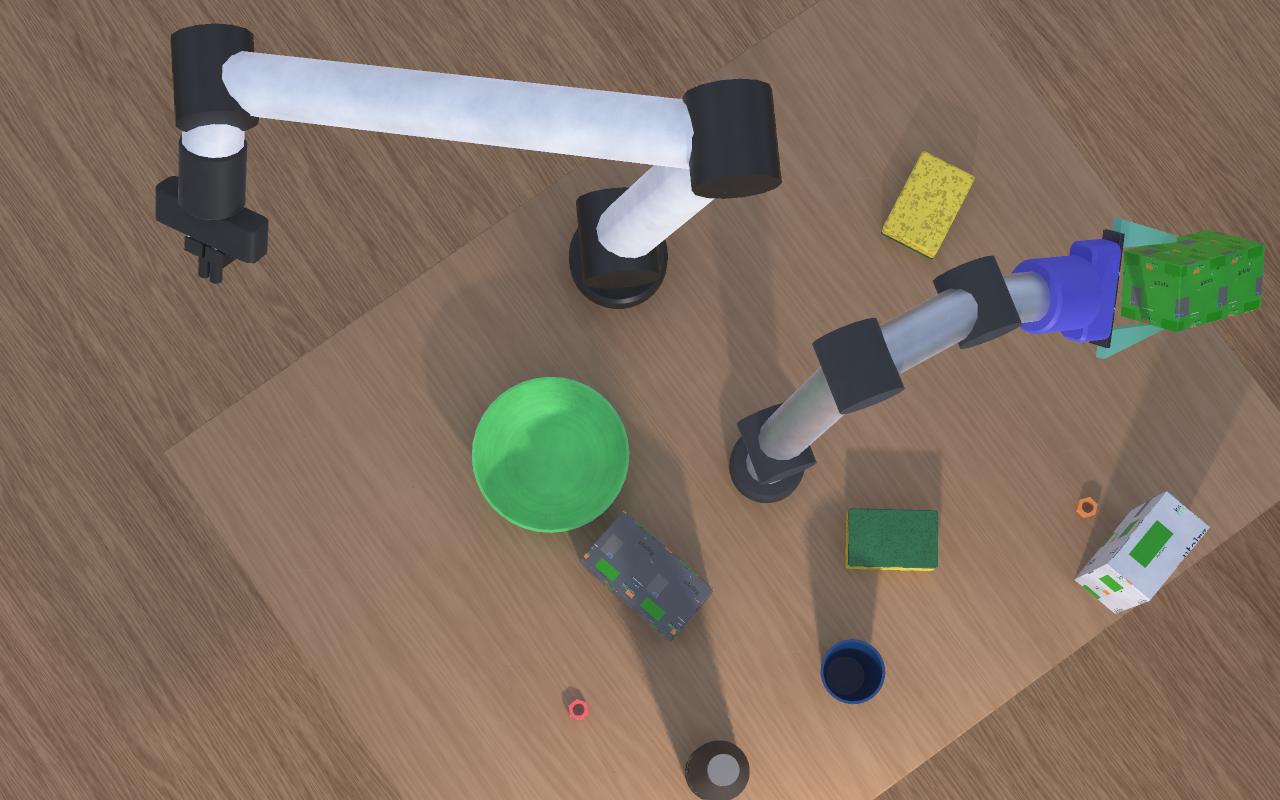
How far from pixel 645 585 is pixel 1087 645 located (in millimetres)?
1161

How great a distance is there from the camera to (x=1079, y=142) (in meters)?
3.488

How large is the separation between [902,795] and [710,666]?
95.3 centimetres

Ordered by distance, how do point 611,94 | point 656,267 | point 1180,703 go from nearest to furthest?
point 611,94
point 656,267
point 1180,703

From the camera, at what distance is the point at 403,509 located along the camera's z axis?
2489 mm

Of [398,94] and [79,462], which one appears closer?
[398,94]

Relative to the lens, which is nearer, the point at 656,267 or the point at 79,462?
the point at 656,267

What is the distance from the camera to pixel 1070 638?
2.473m

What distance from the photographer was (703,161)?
206.8 centimetres

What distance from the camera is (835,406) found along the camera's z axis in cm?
207.2

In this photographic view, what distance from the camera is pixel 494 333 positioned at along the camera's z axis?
252.2 cm

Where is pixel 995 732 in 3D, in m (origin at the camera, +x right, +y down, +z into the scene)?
(0.506, 0.473, 3.342)

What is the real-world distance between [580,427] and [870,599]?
1.170 ft

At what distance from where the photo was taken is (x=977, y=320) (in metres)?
2.068

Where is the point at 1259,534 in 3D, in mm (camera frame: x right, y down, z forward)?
(895, 194, 3393)

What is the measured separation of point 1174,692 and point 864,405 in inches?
59.25

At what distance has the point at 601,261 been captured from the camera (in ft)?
7.844
